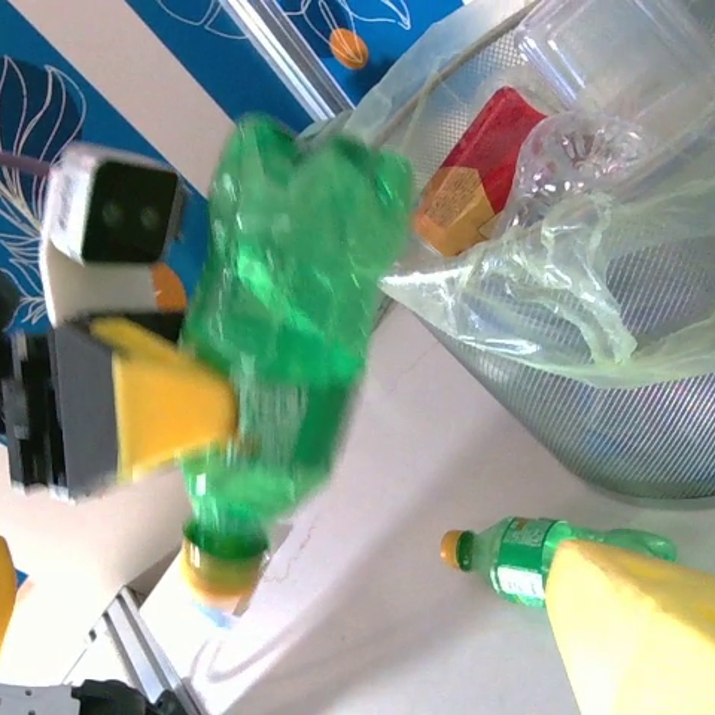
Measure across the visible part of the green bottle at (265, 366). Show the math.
Physical span ≈ 5.5 cm
Edges: (183, 347), (355, 387)
Span in the image = √((355 − 183)² + (387 − 347)²) = 177 px
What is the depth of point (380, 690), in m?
0.473
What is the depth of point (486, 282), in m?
0.265
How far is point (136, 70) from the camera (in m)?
0.733
